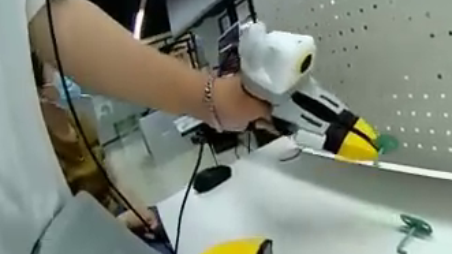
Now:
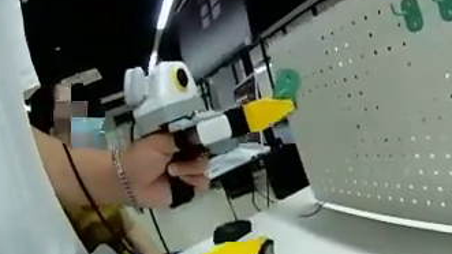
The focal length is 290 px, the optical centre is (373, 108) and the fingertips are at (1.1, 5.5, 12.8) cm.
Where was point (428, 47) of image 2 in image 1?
out of view
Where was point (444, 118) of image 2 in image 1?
[423, 58]
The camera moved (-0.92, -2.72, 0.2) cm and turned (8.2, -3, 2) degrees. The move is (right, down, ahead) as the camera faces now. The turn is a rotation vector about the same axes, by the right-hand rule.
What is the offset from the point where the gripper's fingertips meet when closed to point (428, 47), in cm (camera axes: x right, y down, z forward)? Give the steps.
Match in image 1: out of view, so can't triangulate
Depth by eye: about 35.2 cm
Right of the camera: about 6.9 cm
Down from the camera: about -7.6 cm
From the fingertips = (right, down, depth) - fingertips = (6.9, -7.6, 35.2) - (1.1, 5.5, 12.8) = (5.8, -13.1, 22.4) cm
Between the fingers? no
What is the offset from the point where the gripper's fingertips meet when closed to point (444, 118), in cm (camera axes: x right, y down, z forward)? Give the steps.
Match in image 1: (423, 58)
Lens distortion: too large to triangulate
Depth by eye: about 36.5 cm
Right of the camera: about 9.2 cm
Down from the camera: about 1.3 cm
From the fingertips = (right, down, depth) - fingertips = (9.2, 1.3, 36.5) - (1.1, 5.5, 12.8) = (8.1, -4.2, 23.7) cm
Between the fingers? no
